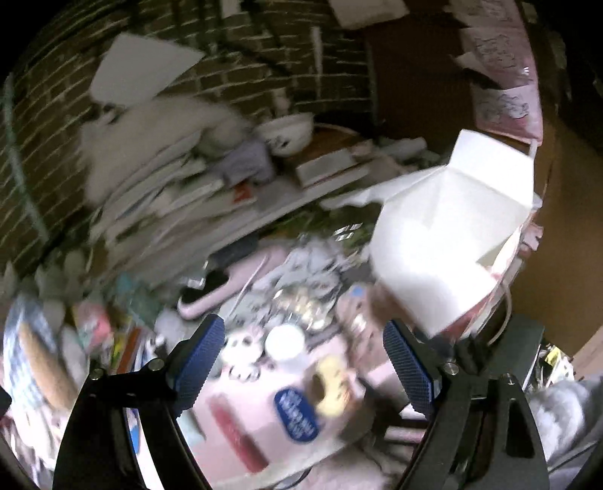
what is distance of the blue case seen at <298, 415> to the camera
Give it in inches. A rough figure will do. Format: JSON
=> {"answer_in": 7}
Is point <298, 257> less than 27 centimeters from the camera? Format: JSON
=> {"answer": false}
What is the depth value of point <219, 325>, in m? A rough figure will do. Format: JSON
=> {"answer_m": 0.11}
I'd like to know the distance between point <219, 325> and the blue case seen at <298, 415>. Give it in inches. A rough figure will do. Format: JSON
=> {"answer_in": 6}
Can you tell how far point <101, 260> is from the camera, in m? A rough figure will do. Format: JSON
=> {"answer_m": 0.32}
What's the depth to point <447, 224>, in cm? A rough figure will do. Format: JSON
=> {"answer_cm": 31}
